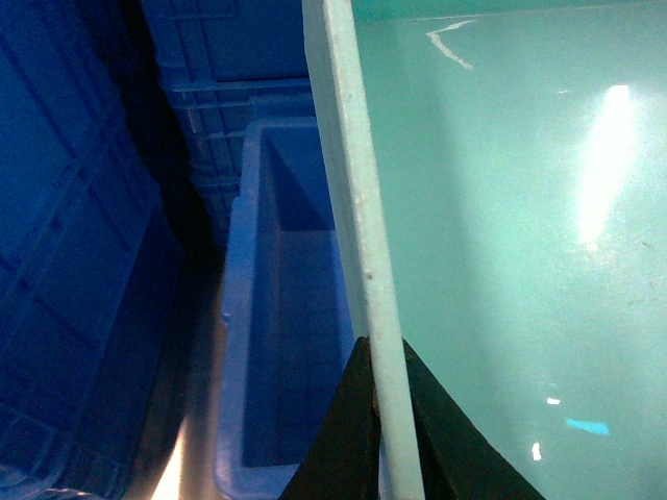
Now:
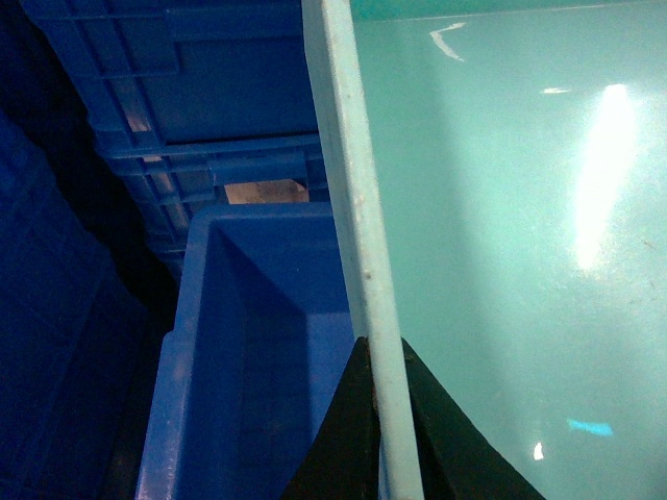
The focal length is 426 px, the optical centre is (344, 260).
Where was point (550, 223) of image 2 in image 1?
moved
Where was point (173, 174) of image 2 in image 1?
[220, 109]
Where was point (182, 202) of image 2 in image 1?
[225, 137]
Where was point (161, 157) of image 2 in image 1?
[212, 92]
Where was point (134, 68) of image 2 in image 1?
[199, 10]
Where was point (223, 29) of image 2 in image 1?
out of view
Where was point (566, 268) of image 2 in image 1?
moved
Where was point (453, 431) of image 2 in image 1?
on the gripper
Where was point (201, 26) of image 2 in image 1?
out of view
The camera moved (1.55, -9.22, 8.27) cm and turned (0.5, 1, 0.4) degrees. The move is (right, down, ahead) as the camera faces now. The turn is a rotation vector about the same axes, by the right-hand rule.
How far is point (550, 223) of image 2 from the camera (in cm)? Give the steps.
Same point in image 1: it moved, so can't triangulate
Depth by eye: about 16.6 cm
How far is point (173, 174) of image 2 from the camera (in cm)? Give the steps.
Same point in image 1: (220, 109)
Lens distortion: small
Without the rotation = (220, 109) rotated by (-0.5, -1, -0.4) degrees = (211, 113)
Disparity in y = 113 - 174 = -61 px
Pixels from centre = 113 - 260 = -147 px
Depth = (focal length * move down - pixels from centre * move ahead) / disparity = (426 * (-9.22) - (-147) * 8.27) / (-61) = (-3927.72 - (-1215.69)) / (-61) = -2712.03 / (-61) = 44.5 cm
